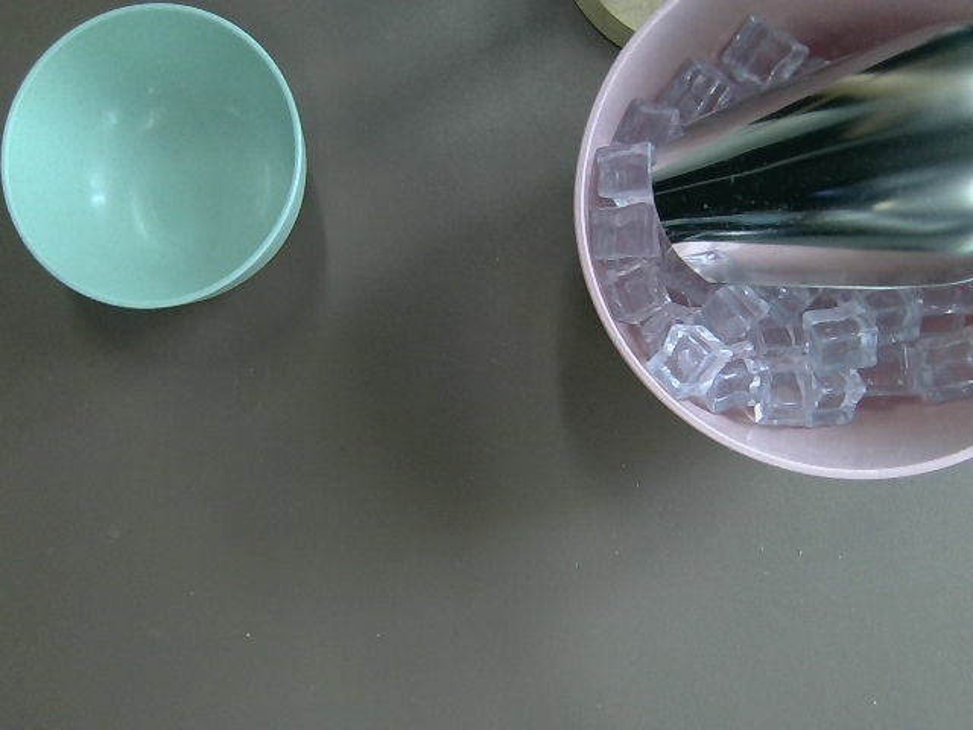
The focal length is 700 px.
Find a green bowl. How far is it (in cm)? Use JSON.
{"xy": [154, 166], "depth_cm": 35.1}
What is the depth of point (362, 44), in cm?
36.2
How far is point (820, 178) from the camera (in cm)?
25.2
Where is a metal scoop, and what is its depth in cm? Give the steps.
Position in the image: (832, 181)
Edges: (812, 73), (812, 285)
Size in pixels = 285 - 73 = 212 px
Physical size ≈ 8.1 cm
Distance = focal length × physical size / size in pixels = 700 × 8.1 / 212 = 26.7 cm
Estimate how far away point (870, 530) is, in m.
0.342
